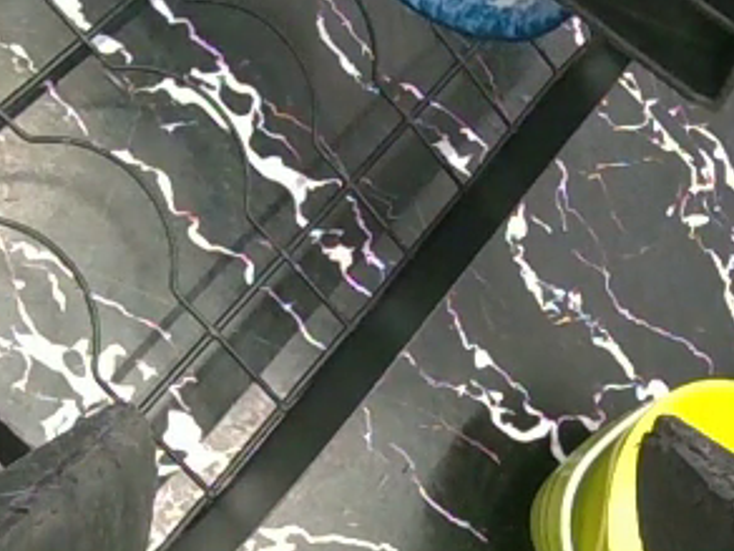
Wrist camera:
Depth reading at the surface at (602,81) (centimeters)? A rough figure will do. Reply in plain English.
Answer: Depth: 47 centimeters.
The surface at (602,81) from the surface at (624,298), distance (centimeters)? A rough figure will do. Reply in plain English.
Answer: Estimated: 9 centimeters.
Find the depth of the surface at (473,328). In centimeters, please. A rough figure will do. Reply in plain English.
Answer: 41 centimeters, roughly.
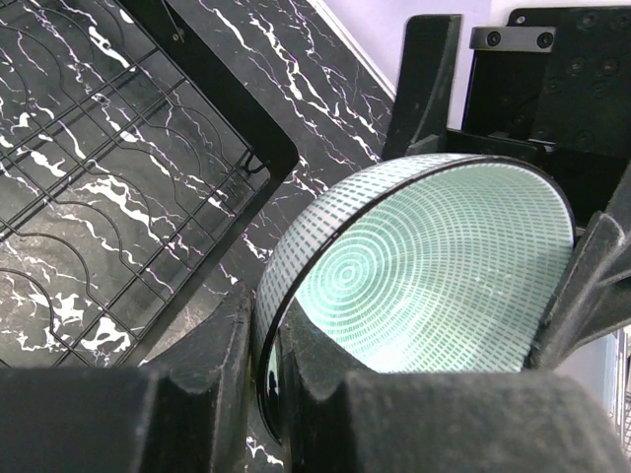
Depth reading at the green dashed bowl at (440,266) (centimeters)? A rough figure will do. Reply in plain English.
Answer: Depth: 15 centimeters.
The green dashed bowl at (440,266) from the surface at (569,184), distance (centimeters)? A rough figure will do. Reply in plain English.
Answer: Estimated: 8 centimeters.
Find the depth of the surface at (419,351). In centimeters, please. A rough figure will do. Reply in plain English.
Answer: 16 centimeters, roughly.
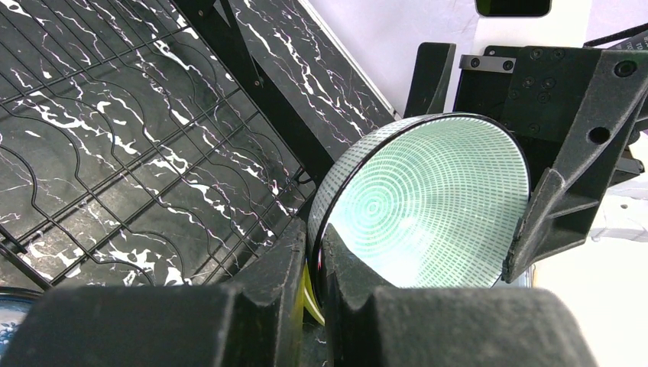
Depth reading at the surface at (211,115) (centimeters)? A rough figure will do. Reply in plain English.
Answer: Depth: 40 centimeters.
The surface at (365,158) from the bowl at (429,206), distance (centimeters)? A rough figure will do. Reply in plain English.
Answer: Estimated: 7 centimeters.
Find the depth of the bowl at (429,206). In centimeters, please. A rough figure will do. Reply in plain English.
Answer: 17 centimeters, roughly.
